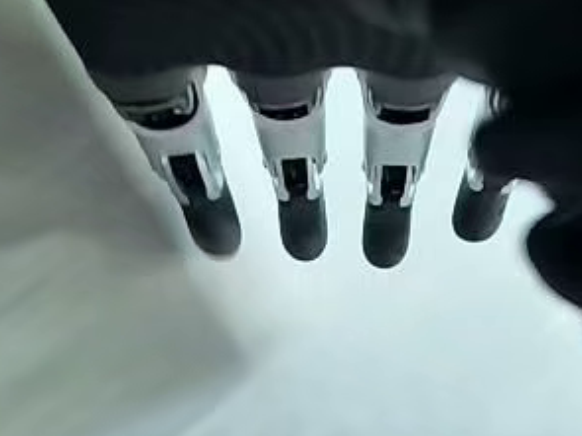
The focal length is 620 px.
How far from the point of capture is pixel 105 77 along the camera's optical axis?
0.099m

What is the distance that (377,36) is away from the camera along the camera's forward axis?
8.1cm

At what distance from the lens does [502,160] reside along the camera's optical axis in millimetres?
67

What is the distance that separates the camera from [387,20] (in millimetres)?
71

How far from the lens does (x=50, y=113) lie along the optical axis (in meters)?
0.141

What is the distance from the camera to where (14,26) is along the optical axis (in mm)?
127

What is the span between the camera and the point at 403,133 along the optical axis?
127mm

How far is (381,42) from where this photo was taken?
83 mm

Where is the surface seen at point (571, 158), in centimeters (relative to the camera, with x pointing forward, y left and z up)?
(5.9, -2.7, 0.6)

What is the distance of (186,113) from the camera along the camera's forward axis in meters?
0.118
